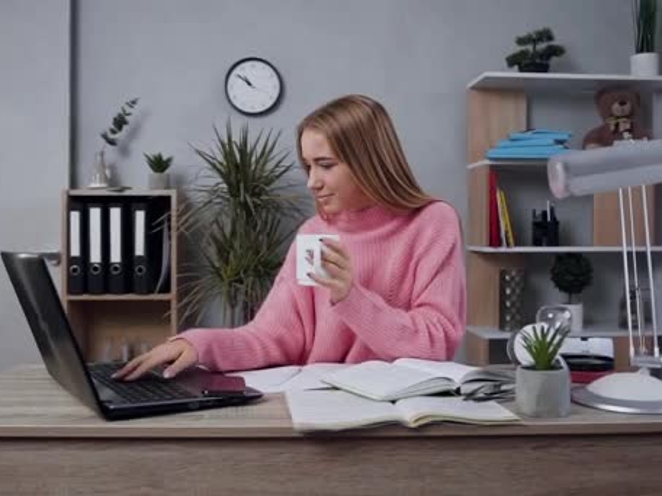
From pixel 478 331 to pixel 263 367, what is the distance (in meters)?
1.83

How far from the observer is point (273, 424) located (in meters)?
1.11

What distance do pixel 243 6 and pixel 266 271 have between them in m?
1.19

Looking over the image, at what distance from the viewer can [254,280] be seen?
313 centimetres

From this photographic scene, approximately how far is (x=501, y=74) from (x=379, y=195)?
5.41 feet

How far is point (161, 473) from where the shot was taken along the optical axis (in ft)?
3.62

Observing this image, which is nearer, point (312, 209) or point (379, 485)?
point (379, 485)

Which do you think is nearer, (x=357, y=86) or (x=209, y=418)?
(x=209, y=418)

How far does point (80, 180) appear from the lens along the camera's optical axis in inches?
135

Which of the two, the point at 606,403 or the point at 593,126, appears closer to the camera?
the point at 606,403

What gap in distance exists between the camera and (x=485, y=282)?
3.47 m

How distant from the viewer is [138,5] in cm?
345

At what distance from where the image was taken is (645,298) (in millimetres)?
3506

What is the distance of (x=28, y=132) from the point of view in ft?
10.9

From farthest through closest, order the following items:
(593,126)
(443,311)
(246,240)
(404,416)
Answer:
1. (593,126)
2. (246,240)
3. (443,311)
4. (404,416)

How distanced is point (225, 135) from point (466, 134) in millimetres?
1062

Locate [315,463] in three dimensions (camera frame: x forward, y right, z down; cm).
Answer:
(112, -2, 30)

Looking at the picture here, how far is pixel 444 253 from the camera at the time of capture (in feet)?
5.57

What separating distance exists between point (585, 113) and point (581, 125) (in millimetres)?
57

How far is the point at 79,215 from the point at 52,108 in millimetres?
590

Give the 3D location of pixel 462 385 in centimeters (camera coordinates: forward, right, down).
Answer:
(126, 20, 21)

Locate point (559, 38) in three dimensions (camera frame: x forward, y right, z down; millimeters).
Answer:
(3675, 1029, -945)

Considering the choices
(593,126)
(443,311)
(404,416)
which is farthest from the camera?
(593,126)
